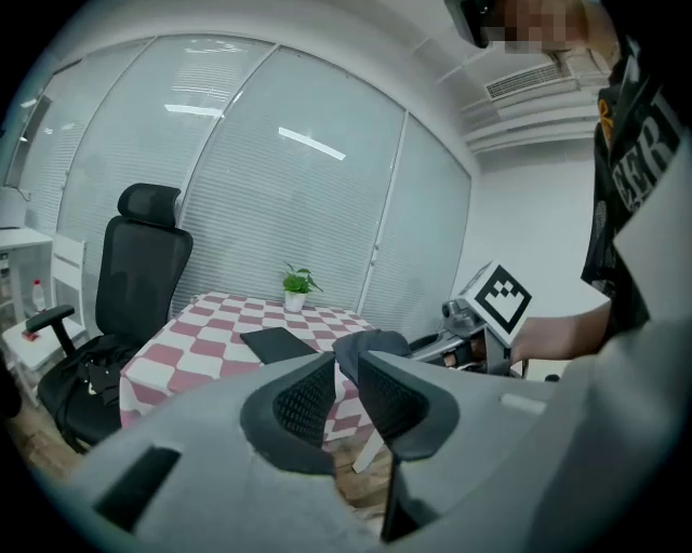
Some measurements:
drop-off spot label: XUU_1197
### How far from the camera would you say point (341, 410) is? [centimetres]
33.1

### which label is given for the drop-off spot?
XUU_1197

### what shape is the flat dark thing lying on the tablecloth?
rectangular

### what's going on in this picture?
a gripper's view of an office with a checkered table, a potted plant, a black chair and a person holding a device with a marker on it.

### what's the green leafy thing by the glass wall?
a small potted plant

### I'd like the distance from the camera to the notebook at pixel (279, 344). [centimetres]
42.7

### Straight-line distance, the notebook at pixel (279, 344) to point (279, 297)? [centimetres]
45.1

